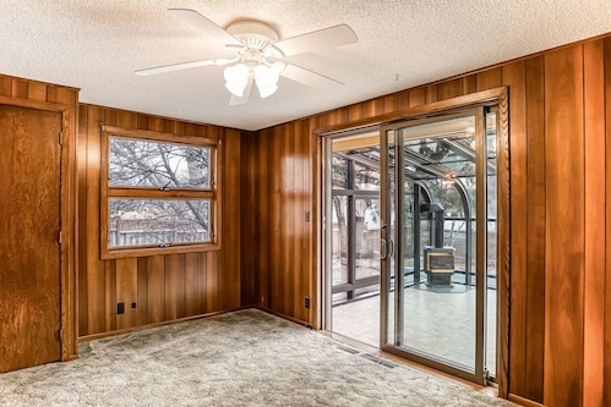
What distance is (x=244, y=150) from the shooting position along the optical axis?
5.37m

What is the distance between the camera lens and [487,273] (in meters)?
3.04

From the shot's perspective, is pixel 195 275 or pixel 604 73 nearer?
pixel 604 73

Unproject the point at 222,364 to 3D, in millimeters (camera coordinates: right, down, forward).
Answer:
(-729, 1422, 3397)

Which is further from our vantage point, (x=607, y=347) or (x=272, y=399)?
(x=272, y=399)

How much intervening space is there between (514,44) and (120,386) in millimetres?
3735

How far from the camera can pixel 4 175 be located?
3.25m

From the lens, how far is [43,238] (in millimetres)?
3421

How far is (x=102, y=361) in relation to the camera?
3.49 m

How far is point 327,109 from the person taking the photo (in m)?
4.22

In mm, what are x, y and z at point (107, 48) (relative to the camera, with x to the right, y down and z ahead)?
(-1329, -1042, 2653)

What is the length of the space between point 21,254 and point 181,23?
2.47m

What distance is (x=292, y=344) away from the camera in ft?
12.8

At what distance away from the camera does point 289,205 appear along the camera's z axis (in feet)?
15.8

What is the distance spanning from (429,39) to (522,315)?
200 cm

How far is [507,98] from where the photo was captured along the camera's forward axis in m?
2.81

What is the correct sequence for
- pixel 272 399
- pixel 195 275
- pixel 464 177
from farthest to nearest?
pixel 195 275, pixel 464 177, pixel 272 399

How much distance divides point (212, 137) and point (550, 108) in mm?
3746

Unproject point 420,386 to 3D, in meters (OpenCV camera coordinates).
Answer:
(0.89, 1.43, 2.96)

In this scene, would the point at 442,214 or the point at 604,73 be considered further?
the point at 442,214

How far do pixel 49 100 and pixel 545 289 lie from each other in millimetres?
4235

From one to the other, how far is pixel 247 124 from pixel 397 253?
101 inches

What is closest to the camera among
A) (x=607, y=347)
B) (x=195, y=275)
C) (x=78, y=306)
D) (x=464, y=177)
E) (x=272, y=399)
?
(x=607, y=347)
